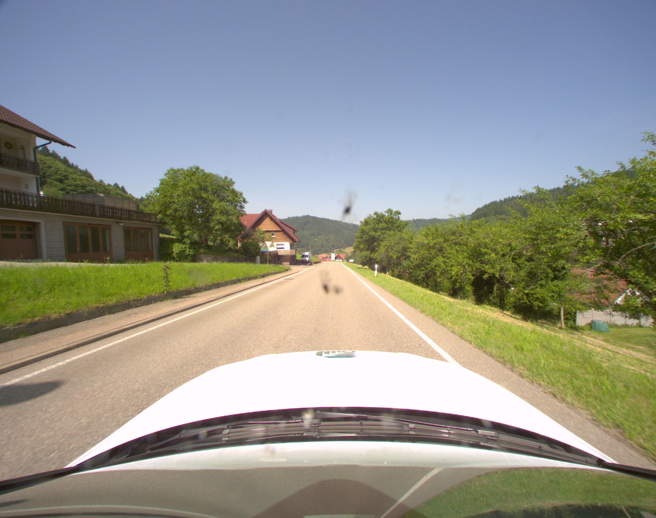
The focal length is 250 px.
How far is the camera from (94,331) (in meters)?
5.07

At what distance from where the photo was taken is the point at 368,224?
3329 centimetres

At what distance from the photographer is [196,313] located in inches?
283

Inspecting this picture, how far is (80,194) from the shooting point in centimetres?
2333

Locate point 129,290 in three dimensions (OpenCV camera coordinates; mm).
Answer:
(-6516, 1031, 7864)

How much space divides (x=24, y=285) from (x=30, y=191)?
786 inches

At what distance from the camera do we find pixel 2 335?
4.59m

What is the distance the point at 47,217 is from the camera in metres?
17.7

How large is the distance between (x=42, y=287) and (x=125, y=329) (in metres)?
2.86

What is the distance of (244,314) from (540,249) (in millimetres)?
8025

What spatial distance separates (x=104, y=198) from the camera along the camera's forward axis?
77.9 feet

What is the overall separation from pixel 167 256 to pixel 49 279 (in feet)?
83.4

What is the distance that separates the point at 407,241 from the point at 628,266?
57.6ft

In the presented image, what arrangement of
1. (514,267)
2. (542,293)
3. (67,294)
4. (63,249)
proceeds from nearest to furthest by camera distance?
1. (67,294)
2. (542,293)
3. (514,267)
4. (63,249)

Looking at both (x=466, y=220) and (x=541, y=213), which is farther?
(x=466, y=220)

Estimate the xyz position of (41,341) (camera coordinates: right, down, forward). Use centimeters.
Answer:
(-540, 154, 456)

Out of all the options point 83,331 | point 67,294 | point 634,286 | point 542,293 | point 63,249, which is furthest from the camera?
point 63,249

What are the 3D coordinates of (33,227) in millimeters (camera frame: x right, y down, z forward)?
(-21038, -2121, 17231)

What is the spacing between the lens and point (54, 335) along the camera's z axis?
4.89 m

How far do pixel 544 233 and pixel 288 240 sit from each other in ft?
159

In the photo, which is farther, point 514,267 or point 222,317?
point 514,267

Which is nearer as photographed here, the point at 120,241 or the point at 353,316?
the point at 353,316

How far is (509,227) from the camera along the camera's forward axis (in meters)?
7.76
